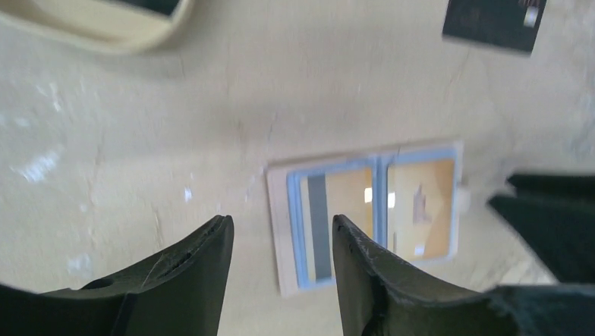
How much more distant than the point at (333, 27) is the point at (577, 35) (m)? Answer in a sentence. It's 0.047 m deeper.
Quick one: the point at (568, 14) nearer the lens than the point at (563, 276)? no
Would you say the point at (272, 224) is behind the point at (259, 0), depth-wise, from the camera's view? yes
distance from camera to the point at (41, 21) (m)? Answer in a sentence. The depth is 0.175 m.
